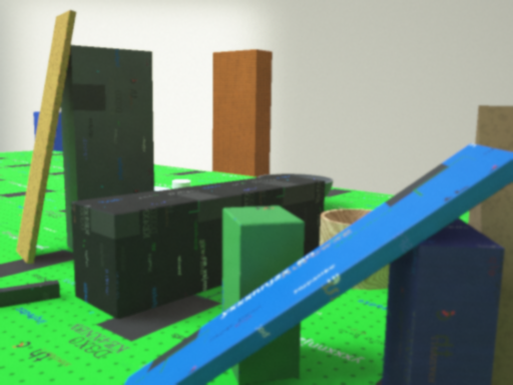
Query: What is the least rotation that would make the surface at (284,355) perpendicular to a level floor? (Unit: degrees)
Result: 0°.
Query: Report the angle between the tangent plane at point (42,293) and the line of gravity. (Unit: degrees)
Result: 0°.
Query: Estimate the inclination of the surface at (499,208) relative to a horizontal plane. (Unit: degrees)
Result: 70°.
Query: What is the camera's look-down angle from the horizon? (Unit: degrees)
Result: 10°.
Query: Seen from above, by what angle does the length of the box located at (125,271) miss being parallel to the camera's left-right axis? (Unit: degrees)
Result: 47°.
